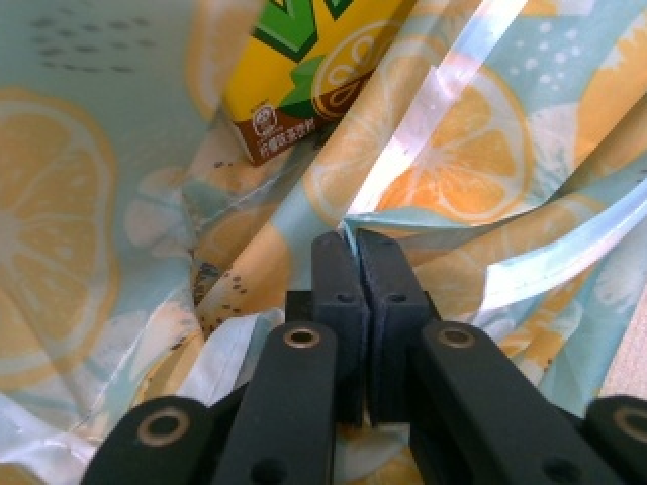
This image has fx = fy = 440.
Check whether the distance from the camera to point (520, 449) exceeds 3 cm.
yes
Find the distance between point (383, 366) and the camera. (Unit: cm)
7.8 cm
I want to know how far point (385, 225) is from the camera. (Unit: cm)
9.4 cm
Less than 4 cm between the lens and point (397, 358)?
no
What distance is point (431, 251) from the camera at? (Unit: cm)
9.5 cm
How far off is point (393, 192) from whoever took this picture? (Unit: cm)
9.4 cm
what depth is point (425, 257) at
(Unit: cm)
9.6 cm
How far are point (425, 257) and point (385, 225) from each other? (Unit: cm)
1.2 cm
